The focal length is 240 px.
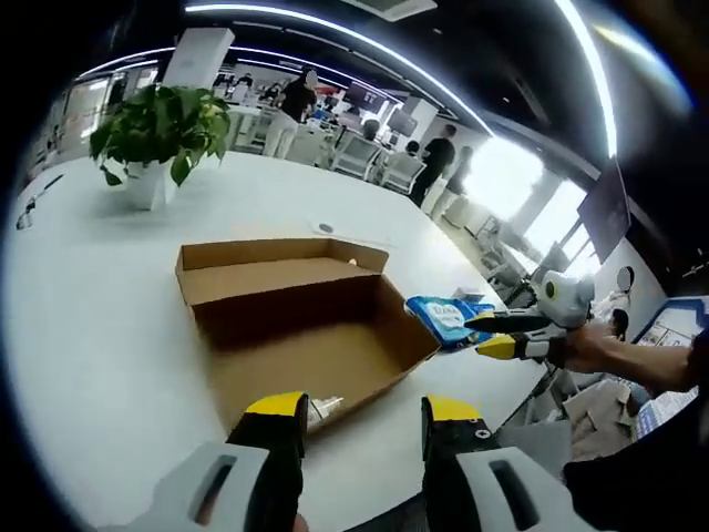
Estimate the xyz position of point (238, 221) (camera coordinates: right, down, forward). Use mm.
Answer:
(-287, -153, 457)

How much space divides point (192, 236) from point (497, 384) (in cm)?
73.8

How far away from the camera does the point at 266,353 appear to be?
0.286m

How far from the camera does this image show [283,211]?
1.867 feet

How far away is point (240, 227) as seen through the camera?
44.6 centimetres

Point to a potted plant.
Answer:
[154, 131]

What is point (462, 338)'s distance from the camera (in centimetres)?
45.3

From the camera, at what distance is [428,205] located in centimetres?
366.5

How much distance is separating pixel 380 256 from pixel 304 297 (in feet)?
0.504

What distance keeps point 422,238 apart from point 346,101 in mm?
2770

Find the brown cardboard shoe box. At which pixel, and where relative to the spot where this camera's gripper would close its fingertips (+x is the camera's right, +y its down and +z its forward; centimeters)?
[310, 344], offset (-7.8, 3.1, 20.6)

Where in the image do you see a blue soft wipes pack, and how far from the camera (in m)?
(445, 320), 0.461 m

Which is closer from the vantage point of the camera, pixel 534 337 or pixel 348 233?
pixel 534 337

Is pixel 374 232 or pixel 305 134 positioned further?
pixel 305 134

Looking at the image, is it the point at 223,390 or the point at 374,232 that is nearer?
the point at 223,390

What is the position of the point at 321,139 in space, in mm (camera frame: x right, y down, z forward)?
(-554, -1901, 2490)

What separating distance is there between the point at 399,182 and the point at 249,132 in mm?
2133

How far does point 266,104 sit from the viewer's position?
1938 mm

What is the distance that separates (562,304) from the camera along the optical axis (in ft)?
0.718

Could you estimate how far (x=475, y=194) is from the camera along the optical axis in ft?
14.001
